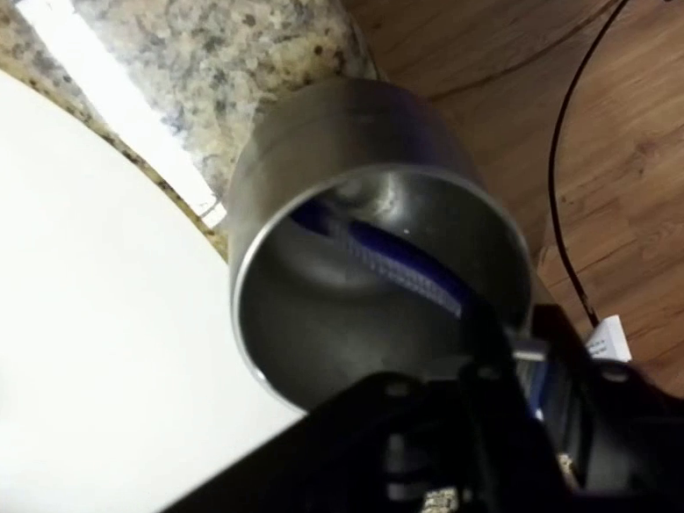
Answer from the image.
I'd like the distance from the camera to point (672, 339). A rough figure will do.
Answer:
141 cm
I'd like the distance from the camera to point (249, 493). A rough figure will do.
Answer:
9 cm
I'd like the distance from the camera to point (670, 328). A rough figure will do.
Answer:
140 cm
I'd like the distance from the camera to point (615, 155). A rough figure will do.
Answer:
122 cm
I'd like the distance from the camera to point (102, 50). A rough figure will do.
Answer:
25 cm
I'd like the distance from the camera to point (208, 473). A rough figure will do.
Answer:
36 cm
